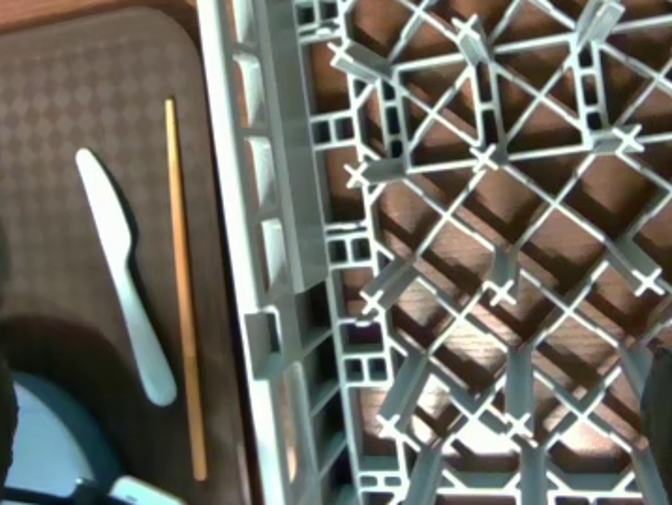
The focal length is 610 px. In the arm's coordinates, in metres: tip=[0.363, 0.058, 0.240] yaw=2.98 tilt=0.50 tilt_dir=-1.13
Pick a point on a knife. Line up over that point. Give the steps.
Knife: at (158, 382)
Spot straight below the gripper: (471, 239)
Gap right in the image ≈ -0.194 m
Gap up in the image ≈ -0.099 m
Image right, in the arm's axes = (cos(yaw), sin(yaw)) = (cos(2.98), sin(2.98)) = (-0.987, 0.161)
Image up, in the arm's axes = (-sin(yaw), cos(yaw)) = (-0.161, -0.987)
Move = gap right · image right + gap up · image up = -0.194 · (-0.987, 0.161) + (-0.099) · (-0.161, -0.987) = (0.207, 0.066) m
Goal = tip + move = (0.363, 0.058) + (0.207, 0.066) = (0.570, 0.124) m
Distance to move = √(0.207² + 0.066²) = 0.217 m
Lined up to begin with (within 0.02 m)? 0.217 ≥ 0.02, so no
